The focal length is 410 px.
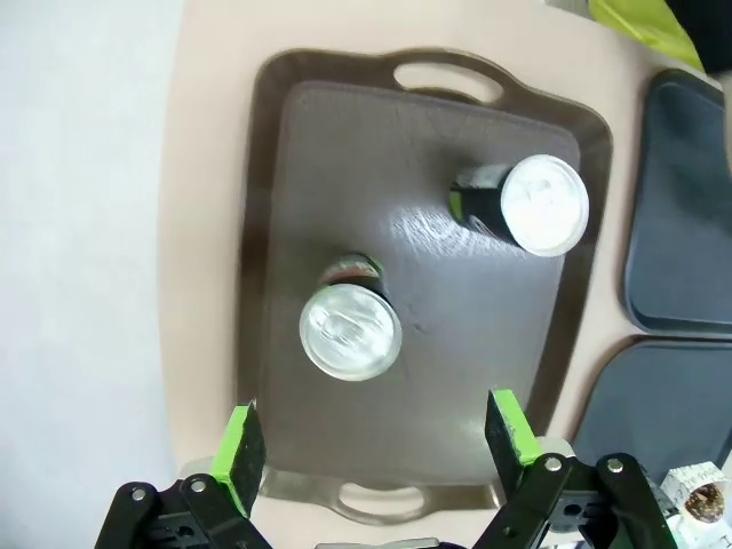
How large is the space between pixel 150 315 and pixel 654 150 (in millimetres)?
495

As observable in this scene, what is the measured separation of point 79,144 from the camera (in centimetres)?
29.8

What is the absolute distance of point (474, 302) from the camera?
339 millimetres

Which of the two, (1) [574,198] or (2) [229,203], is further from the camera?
(2) [229,203]

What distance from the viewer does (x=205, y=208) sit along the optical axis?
0.315 meters

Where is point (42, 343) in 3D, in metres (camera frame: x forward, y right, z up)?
(0.377, -0.378, -0.075)

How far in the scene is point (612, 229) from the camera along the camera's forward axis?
0.328m

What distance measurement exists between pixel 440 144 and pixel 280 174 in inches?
4.97

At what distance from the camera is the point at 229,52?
28.4cm

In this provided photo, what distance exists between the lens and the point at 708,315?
353mm

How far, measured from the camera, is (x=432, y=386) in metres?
0.357

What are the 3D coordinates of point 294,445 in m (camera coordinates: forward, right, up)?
(0.372, -0.068, -0.158)

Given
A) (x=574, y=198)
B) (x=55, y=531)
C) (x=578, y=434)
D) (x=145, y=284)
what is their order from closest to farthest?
1. (x=574, y=198)
2. (x=145, y=284)
3. (x=578, y=434)
4. (x=55, y=531)

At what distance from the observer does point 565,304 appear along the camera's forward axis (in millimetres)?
335

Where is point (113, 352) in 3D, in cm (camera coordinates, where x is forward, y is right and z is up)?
(36.2, -25.5, -7.4)

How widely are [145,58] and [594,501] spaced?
0.402 metres

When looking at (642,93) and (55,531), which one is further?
(55,531)

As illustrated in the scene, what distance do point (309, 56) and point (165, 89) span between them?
0.412 ft

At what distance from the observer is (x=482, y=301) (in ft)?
1.111

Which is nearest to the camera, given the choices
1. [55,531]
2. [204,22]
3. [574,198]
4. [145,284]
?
[574,198]

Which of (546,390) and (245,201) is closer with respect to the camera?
(245,201)

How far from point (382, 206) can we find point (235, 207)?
0.383 feet

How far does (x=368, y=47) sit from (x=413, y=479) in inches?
15.62
